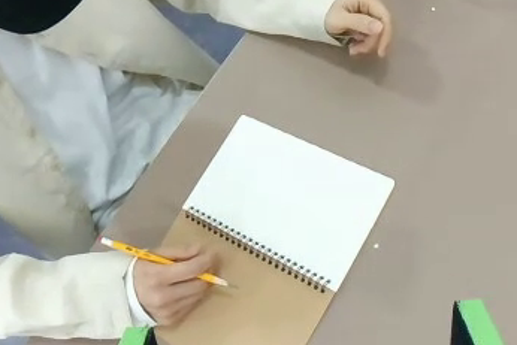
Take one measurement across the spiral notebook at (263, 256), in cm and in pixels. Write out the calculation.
True size ≈ 20.4 cm
Edges: (182, 211), (334, 295)
Size in pixels = √((334 − 182)² + (295 − 211)²) = 174 px
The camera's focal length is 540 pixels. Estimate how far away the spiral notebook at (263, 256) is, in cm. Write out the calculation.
Distance from the camera = focal length × true size ÷ size in pixels = 540 × 20.4 ÷ 174 = 63.3 cm
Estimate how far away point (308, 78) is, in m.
0.672
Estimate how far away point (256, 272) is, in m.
0.589
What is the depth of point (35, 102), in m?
0.610
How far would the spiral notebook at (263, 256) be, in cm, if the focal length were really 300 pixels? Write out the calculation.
Distance from the camera = focal length × true size ÷ size in pixels = 300 × 20.4 ÷ 174 = 35.2 cm
